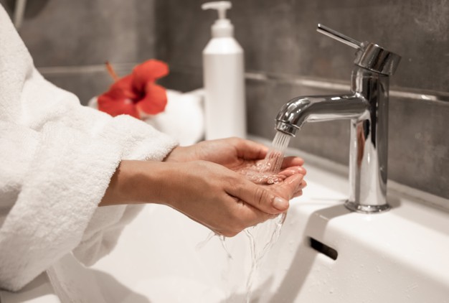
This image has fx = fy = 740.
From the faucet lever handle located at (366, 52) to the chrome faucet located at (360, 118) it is 68 millimeters.
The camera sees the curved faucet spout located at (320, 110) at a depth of 706 millimeters.
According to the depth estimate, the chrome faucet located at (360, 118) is 738 millimeters from the camera.
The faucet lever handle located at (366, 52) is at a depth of 709 millimeters.
